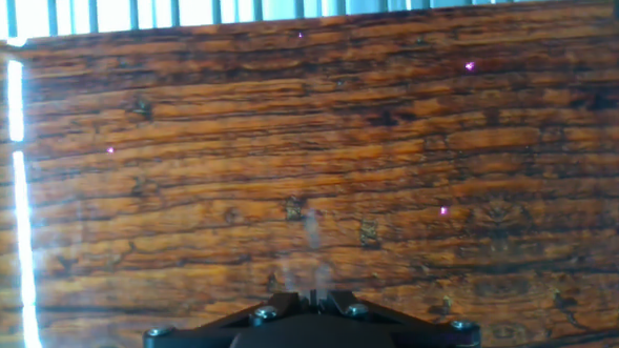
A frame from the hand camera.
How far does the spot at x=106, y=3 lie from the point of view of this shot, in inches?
Depth: 18.2 inches.
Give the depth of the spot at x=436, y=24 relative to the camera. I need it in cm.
Somewhere near 44.8 centimeters.
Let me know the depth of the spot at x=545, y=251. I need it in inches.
The spot at x=545, y=251 sits about 18.0 inches away.
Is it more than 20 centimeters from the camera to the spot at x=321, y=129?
yes
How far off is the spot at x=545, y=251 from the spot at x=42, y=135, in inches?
~19.8 inches
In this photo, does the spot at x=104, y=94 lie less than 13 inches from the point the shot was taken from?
no
